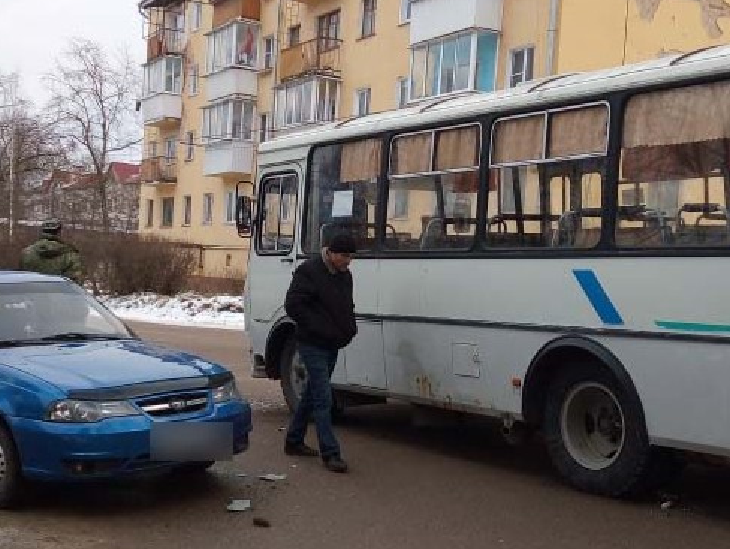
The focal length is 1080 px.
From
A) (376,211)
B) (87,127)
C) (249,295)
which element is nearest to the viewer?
(376,211)

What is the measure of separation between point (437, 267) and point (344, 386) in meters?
1.74

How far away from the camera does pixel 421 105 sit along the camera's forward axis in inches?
367

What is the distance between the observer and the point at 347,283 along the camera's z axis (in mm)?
8297

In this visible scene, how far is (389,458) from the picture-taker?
28.4 ft

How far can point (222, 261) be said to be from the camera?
136 ft

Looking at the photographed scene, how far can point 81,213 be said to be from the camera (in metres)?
68.5

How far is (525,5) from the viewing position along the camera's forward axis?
27.4 meters

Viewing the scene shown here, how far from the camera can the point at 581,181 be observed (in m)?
7.34

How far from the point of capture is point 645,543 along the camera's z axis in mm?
6122

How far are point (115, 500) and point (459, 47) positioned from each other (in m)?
23.2

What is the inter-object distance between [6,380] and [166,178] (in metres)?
44.3

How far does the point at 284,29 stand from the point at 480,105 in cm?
3348

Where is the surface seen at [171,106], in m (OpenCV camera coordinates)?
(-8.85, -7.63, 49.93)

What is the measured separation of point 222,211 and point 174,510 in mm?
38670

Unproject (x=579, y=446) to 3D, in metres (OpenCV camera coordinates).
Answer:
(1.50, 1.20, 7.49)

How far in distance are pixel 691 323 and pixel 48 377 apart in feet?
12.8

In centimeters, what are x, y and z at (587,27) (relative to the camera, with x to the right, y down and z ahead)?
(540, -599, 2654)

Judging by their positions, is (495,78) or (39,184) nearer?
(495,78)

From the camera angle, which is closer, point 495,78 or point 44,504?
point 44,504

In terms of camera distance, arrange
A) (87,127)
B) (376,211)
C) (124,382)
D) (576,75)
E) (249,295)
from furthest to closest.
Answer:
(87,127)
(249,295)
(376,211)
(576,75)
(124,382)

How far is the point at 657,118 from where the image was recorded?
6836mm

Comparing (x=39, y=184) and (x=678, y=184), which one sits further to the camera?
(x=39, y=184)
